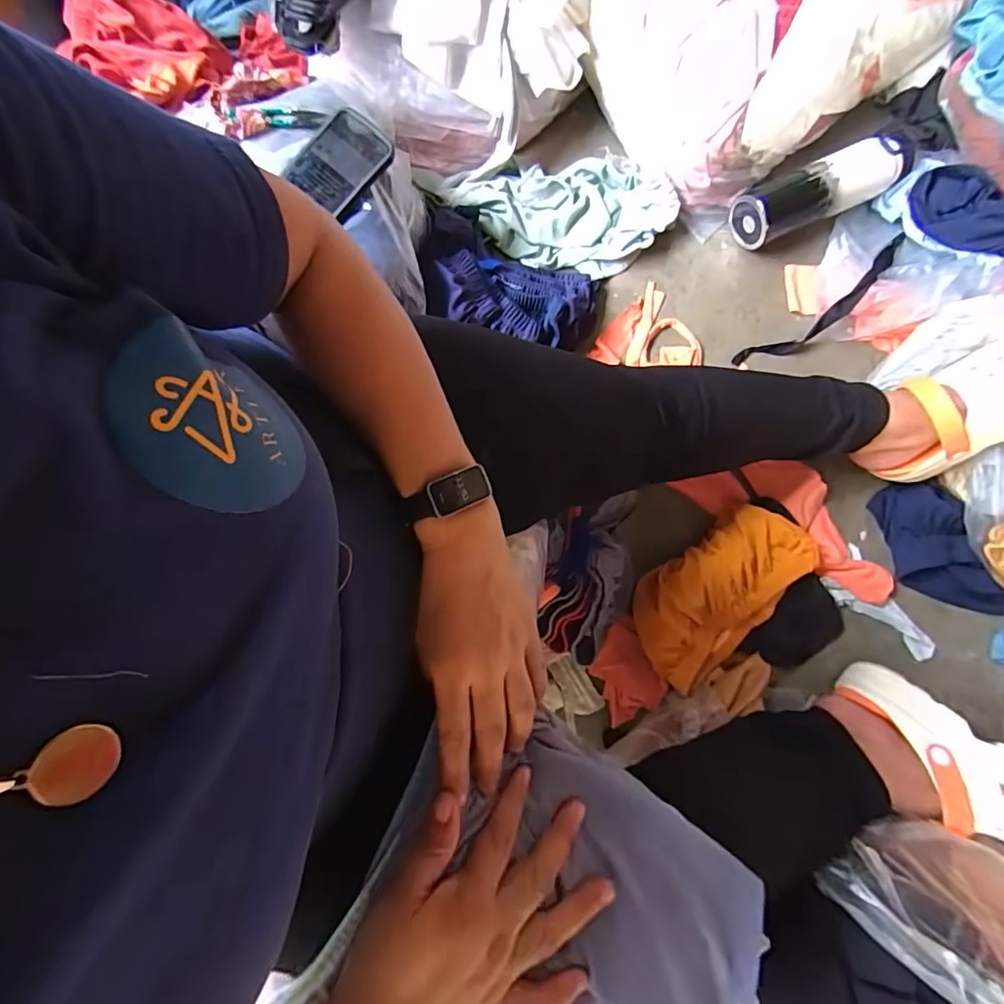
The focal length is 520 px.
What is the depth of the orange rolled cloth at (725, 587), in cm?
64.7
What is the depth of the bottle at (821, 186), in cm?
74.9
